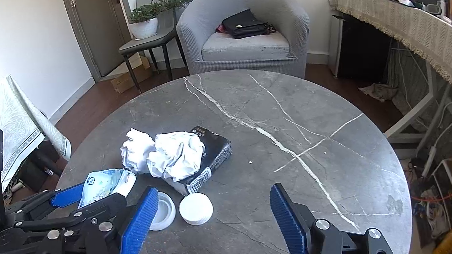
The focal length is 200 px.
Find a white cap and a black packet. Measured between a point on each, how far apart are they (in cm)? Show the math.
White cap: at (196, 210), depth ~ 16.9 cm
Black packet: at (214, 149), depth ~ 20.2 cm
Difference in the image plane ~ 5.6 cm
Depth difference = 20.2 - 16.9 = 3.3 cm
Straight-line distance = sqrt(difference in the image plane**2 + depth difference**2) = sqrt(5.6**2 + 3.3**2) = 6.5 cm
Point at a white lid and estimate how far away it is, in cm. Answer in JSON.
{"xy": [163, 211], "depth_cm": 17.9}
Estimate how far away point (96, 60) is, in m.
1.99
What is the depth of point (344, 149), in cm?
19.6
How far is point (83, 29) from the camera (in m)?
1.69
